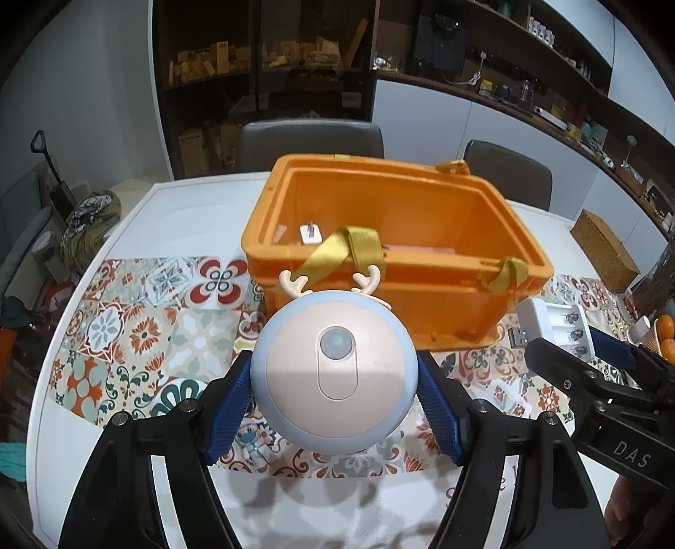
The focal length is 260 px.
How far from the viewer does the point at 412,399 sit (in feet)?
0.316

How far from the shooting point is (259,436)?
0.690ft

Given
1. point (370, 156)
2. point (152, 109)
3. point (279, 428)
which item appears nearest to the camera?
point (279, 428)

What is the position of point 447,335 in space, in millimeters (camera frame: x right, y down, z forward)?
(137, 58, 291)

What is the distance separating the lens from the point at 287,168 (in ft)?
0.961

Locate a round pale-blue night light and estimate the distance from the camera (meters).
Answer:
[333,372], 0.092 meters

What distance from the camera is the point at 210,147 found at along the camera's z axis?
0.967 metres

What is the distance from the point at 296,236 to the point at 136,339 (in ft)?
0.897

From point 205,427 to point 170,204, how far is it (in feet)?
1.904

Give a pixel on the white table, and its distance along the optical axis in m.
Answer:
(177, 211), 0.462 m

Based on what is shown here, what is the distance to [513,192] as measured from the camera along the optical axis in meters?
0.604

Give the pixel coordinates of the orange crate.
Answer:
(443, 275)

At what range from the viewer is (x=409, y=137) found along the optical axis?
84.3 cm

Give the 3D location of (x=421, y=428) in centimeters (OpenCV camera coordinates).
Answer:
(9.2, 14.9, 23.3)

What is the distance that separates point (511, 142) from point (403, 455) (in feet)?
4.102

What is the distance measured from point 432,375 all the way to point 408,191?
0.937 ft

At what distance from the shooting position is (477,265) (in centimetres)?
18.4

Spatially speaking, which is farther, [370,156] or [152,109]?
[152,109]

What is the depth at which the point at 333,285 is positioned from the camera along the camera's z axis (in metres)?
0.200

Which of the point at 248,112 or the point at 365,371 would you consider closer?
the point at 365,371
